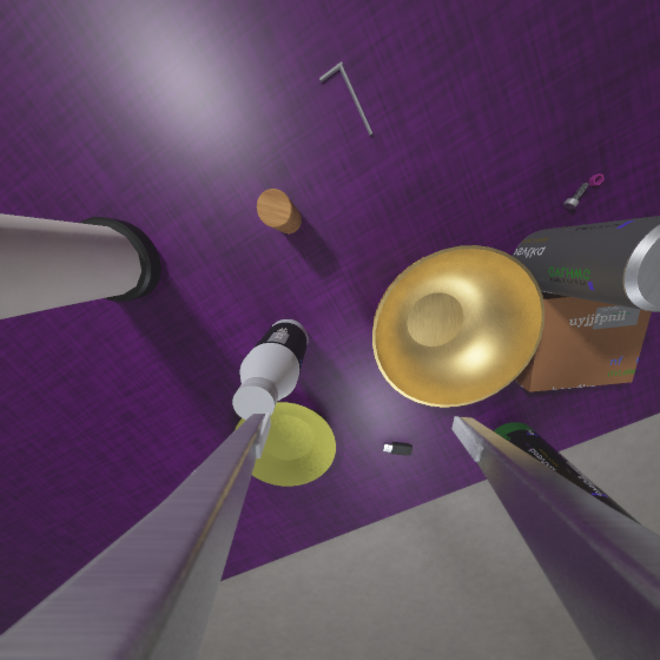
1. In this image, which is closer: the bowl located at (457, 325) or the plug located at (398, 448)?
bowl
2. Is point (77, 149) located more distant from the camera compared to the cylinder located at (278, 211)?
Yes.
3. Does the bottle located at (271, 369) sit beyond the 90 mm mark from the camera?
Yes.
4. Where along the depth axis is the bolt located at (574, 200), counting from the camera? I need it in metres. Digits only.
0.252
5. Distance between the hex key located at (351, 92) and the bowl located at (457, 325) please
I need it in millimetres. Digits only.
269
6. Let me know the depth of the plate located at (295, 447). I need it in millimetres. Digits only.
357
